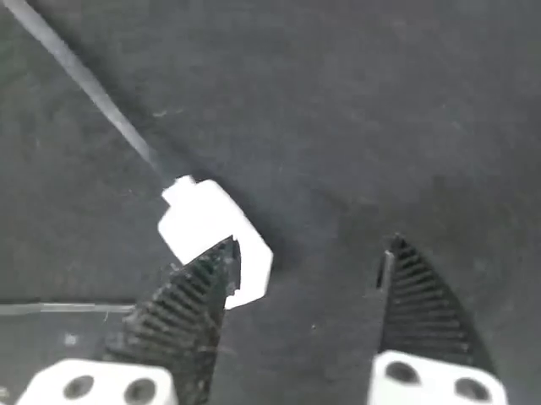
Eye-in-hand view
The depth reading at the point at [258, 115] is 156 millimetres.
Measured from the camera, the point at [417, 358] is 77 millimetres away.
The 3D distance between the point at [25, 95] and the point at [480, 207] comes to 199 millimetres.
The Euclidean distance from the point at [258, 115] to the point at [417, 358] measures 108 millimetres.
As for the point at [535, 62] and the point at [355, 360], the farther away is the point at [355, 360].
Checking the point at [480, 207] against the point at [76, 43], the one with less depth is the point at [76, 43].
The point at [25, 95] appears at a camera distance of 151 millimetres.
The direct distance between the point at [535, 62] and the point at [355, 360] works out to 168 millimetres.
